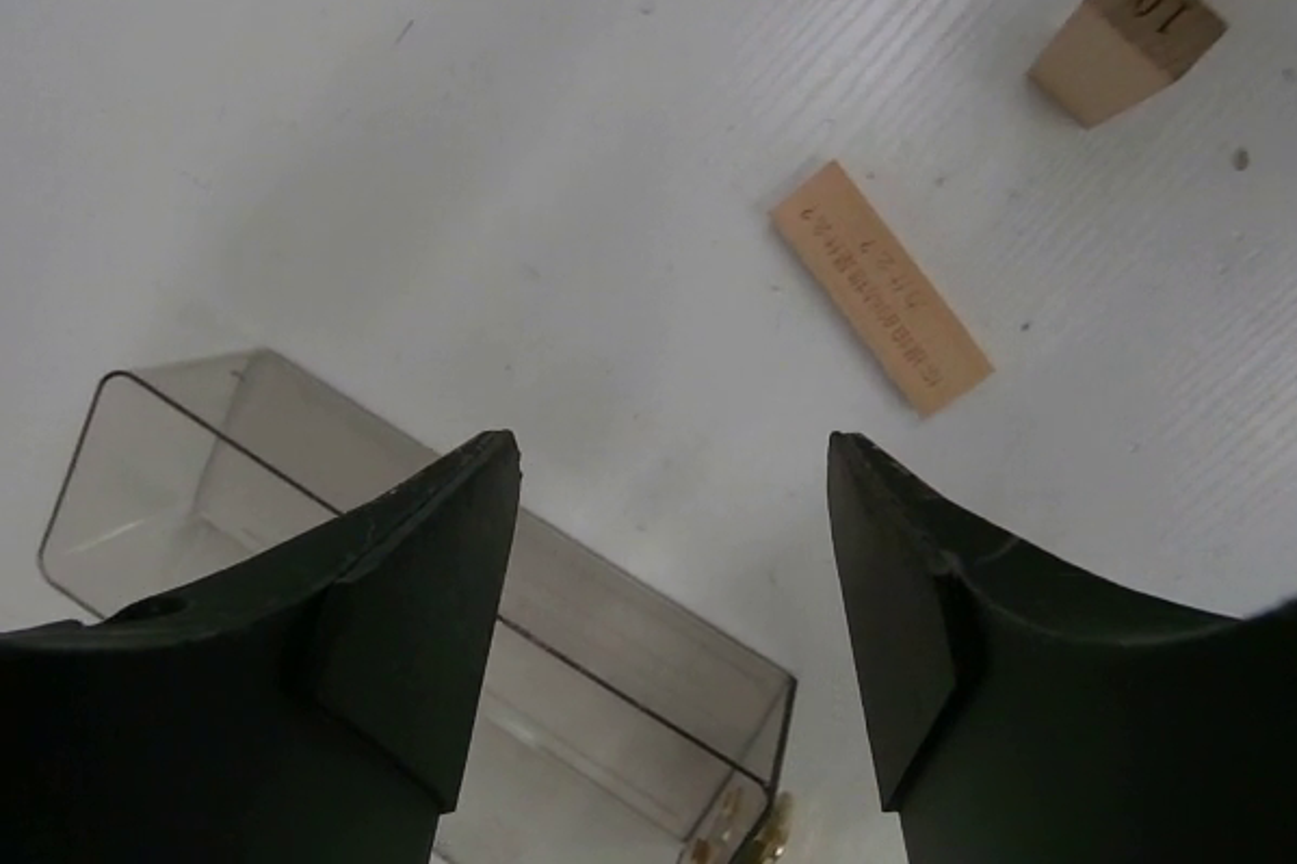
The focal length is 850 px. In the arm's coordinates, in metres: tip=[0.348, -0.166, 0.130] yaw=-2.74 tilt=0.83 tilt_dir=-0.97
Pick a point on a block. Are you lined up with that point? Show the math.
Block: pixel (1142, 29)
Spot straight below the gripper: (762, 379)
Error right in the image: about 0.086 m
Error up in the image: about 0.077 m
Image right, in the arm's axes = (cos(yaw), sin(yaw)) = (cos(-2.74), sin(-2.74)) = (-0.920, -0.391)
Image up, in the arm's axes = (-sin(yaw), cos(yaw)) = (0.391, -0.920)
Move = error right * image right + error up * image up = 0.086 * (-0.920, -0.391) + 0.077 * (0.391, -0.920) = (-0.049, -0.104) m
Target = tip + move = (0.348, -0.166) + (-0.049, -0.104) = (0.299, -0.270) m
Distance to move = sqrt((-0.049)^2 + (-0.104)^2) = 0.115 m
Lined up (within 0.02 m)? 0.115 >= 0.02, so no
